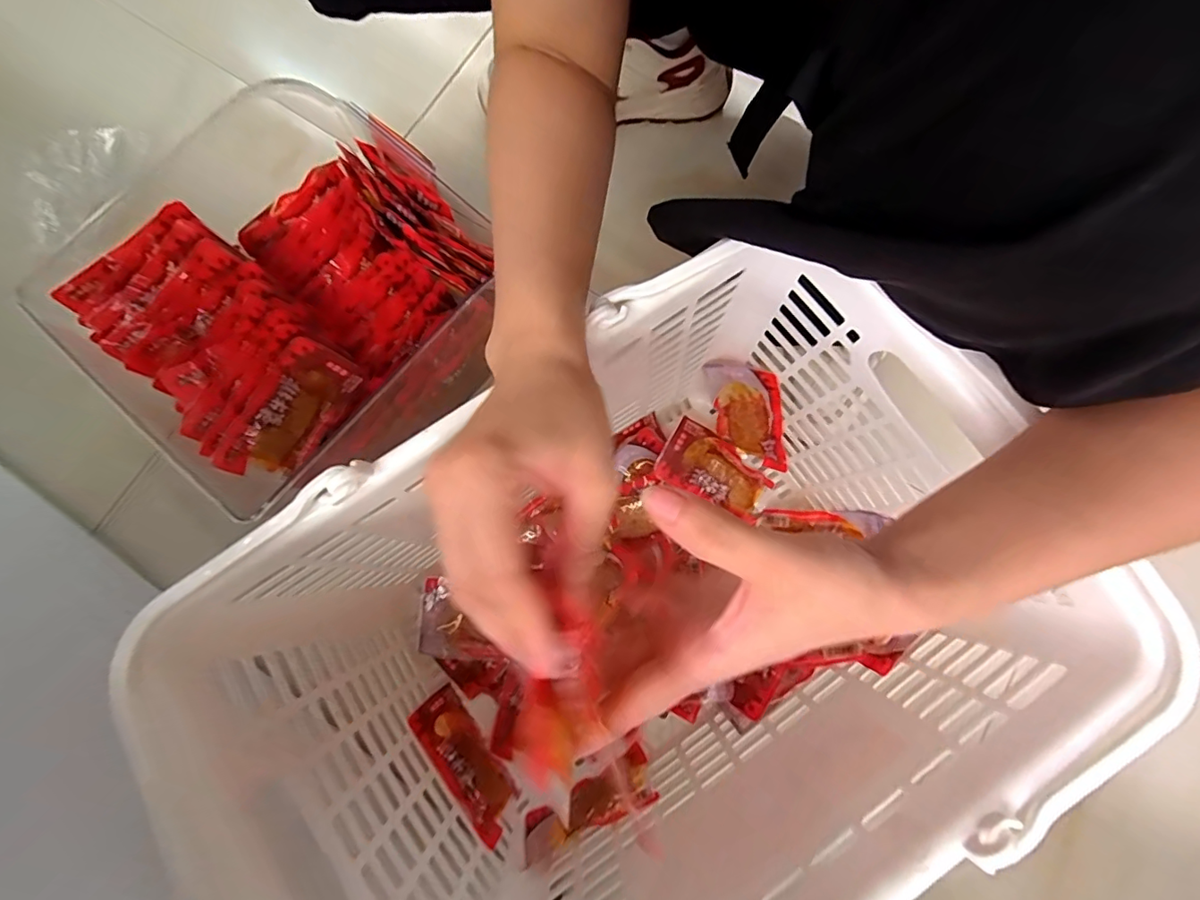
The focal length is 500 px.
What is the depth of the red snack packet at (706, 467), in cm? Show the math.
Opposite edges: (665, 446), (758, 501)
Physical span ≈ 9.6 cm
Span in the image = √((758 - 665)² + (501 - 446)²) = 108 px
Distance = focal length × physical span / span in the image = 500 × 9.6 / 108 = 44.4 cm
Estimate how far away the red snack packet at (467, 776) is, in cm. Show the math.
Opposite edges: (419, 706), (502, 835)
Physical span ≈ 12.2 cm
Span in the image = √((502 - 419)² + (835 - 706)²) = 153 px
Distance = focal length × physical span / span in the image = 500 × 12.2 / 153 = 39.9 cm
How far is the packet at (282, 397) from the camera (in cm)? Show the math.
Opposite edges: (224, 471), (342, 354)
Physical span ≈ 12.8 cm
Span in the image = √((342 - 224)² + (471 - 354)²) = 166 px
Distance = focal length × physical span / span in the image = 500 × 12.8 / 166 = 38.6 cm
